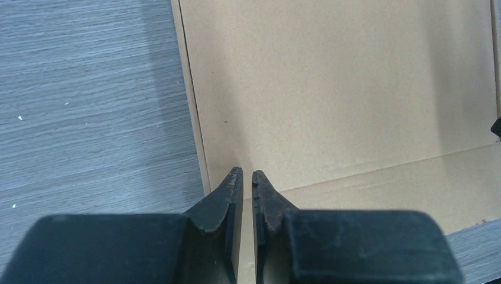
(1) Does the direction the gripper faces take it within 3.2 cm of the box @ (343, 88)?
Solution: nope
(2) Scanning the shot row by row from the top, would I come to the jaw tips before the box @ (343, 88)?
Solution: nope
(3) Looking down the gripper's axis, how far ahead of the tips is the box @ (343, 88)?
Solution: around 0.068 m
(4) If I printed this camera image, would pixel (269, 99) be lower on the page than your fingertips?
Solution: nope
